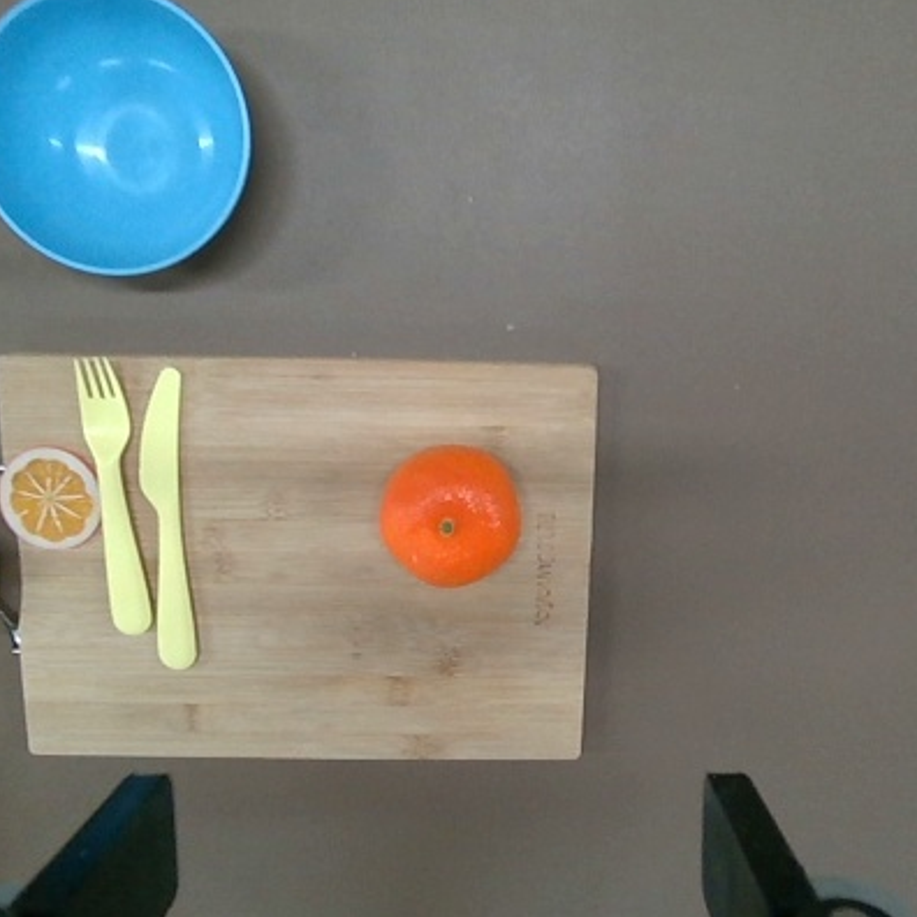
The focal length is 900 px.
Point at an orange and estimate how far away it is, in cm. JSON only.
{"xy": [452, 512], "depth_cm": 45.1}
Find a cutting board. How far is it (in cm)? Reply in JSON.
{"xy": [334, 654], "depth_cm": 52.5}
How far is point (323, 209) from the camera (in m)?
0.490
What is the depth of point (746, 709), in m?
0.553
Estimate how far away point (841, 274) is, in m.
0.505
